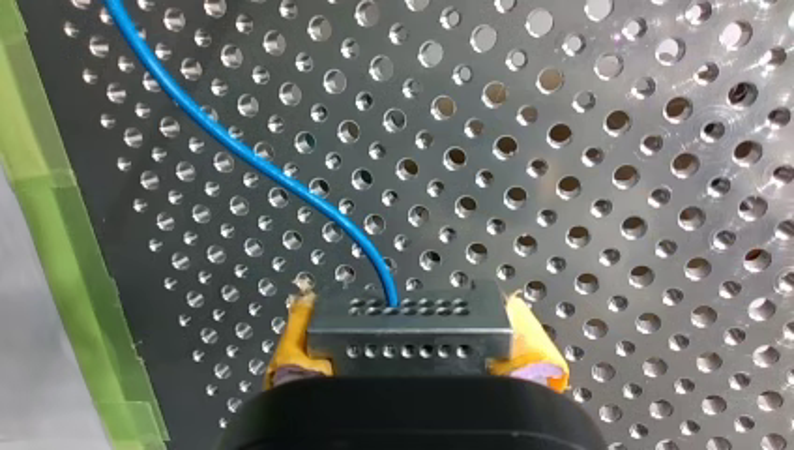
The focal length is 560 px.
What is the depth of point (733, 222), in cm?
20.6
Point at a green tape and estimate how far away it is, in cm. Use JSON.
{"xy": [34, 158], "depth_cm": 27.2}
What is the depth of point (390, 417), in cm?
7.9
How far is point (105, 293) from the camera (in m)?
0.29
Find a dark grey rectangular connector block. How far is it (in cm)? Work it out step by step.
Location: (437, 336)
Edge pixels: (307, 332), (509, 327)
Apparent span = sqrt((509 - 307)^2 + (332 - 327)^2) = 202 px
Actual span: about 3.9 cm
Depth = focal length * actual span / apparent span = 560 * 3.9 / 202 = 10.8 cm
